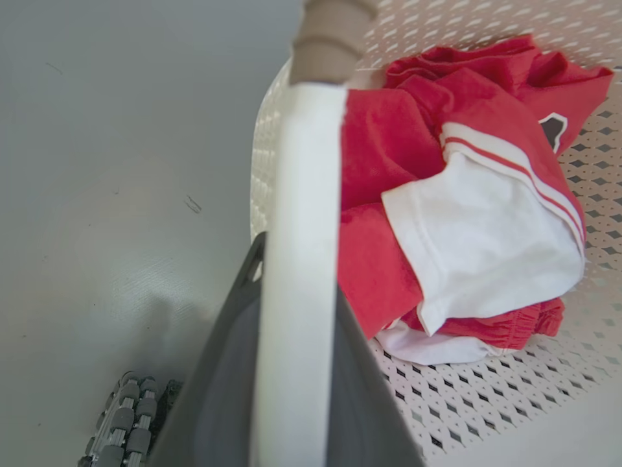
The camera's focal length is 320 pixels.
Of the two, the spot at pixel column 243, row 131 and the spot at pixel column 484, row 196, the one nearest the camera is the spot at pixel column 484, row 196.
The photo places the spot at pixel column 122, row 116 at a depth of 31 centimeters.
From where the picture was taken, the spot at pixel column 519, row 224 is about 16 centimeters away.
